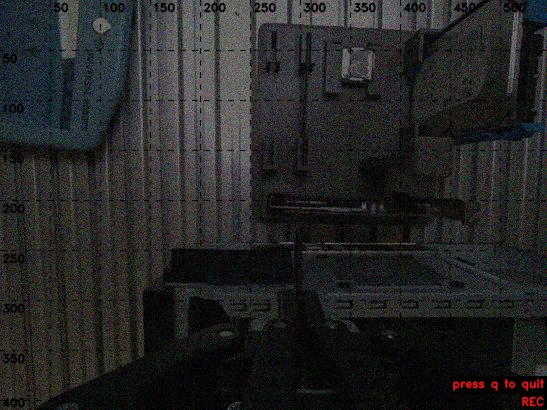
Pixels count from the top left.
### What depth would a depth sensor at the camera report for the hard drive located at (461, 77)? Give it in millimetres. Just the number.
279

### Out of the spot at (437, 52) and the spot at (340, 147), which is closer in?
spot at (437, 52)

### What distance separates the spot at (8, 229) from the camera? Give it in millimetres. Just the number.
370

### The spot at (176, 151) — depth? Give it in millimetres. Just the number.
371

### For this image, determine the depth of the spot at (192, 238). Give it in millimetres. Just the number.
380

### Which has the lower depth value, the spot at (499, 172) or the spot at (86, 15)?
spot at (86, 15)

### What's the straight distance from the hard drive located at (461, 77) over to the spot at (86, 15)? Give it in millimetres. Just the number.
351

